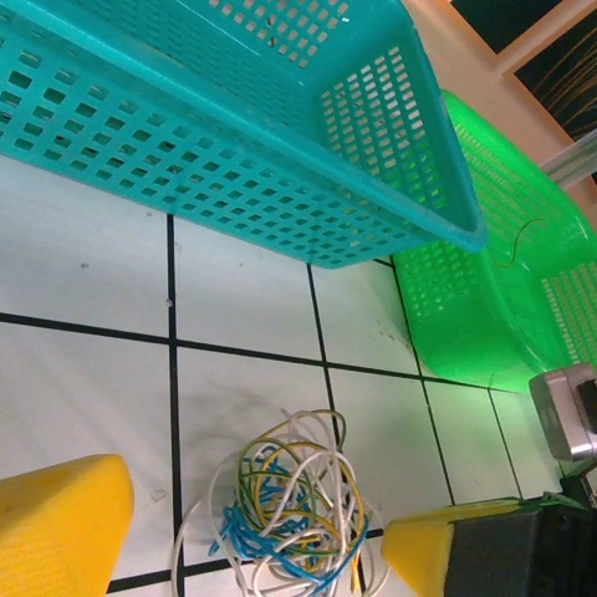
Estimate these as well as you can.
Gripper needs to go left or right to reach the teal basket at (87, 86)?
left
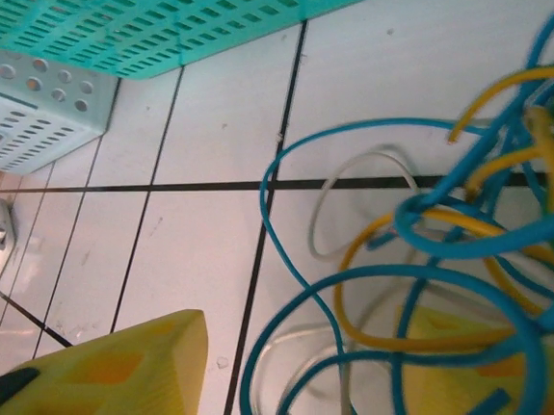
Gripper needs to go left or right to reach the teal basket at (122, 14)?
left
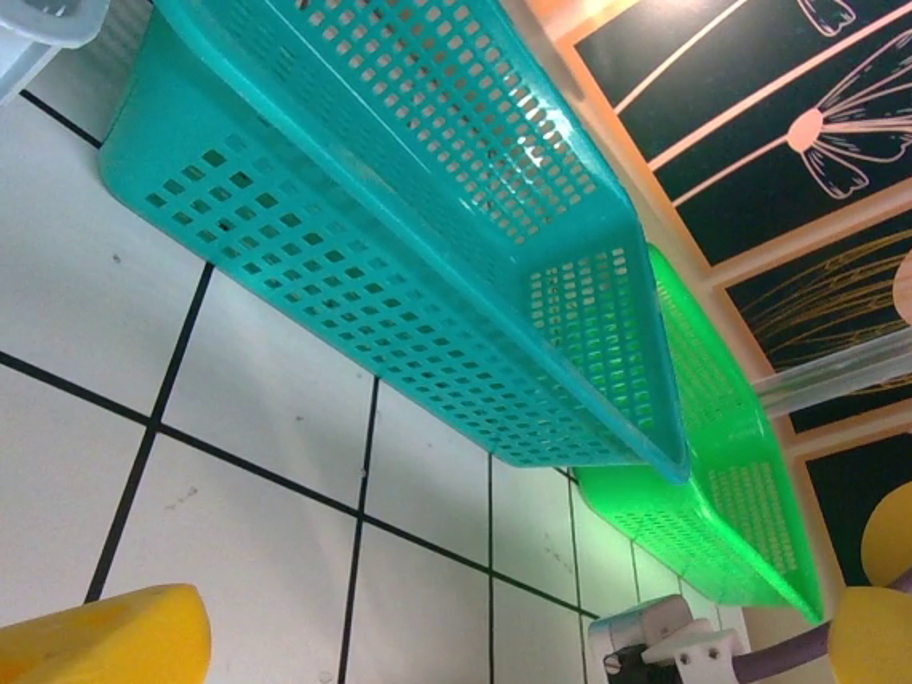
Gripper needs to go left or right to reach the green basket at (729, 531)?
right
